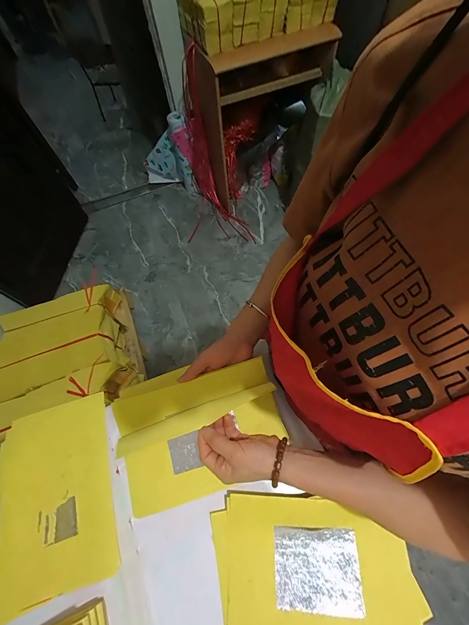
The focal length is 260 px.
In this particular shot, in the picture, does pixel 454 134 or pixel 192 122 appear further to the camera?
pixel 192 122

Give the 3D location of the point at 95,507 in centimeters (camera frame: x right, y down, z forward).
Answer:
(-20.7, 29.0, 39.0)

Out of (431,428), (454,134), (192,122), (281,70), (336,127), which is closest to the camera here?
(454,134)

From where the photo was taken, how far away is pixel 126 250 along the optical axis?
5.777 feet

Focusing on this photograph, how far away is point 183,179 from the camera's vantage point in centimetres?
199.6

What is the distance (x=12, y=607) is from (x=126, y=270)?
60.58 inches

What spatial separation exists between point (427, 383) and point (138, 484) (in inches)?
14.50

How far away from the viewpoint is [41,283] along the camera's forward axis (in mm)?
1753

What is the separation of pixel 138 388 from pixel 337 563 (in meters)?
0.364

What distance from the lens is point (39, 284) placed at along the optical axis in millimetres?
1746

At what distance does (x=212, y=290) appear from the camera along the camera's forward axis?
1578 millimetres

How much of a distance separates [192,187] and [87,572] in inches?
82.23

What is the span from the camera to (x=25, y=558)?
35.7 cm

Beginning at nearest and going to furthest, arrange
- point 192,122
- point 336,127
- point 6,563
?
point 336,127
point 6,563
point 192,122

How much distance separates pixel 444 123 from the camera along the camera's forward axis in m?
0.141

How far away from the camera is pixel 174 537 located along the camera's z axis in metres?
0.374

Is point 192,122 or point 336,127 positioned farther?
point 192,122

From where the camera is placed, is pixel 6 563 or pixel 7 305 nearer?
pixel 6 563

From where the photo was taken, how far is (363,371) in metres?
0.198

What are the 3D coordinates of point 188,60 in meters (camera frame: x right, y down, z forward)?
(-0.217, -1.203, 1.247)

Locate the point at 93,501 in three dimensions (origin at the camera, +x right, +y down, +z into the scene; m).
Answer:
(-0.212, 0.284, 0.393)

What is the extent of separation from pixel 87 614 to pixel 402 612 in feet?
1.253

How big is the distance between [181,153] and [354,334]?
6.412ft
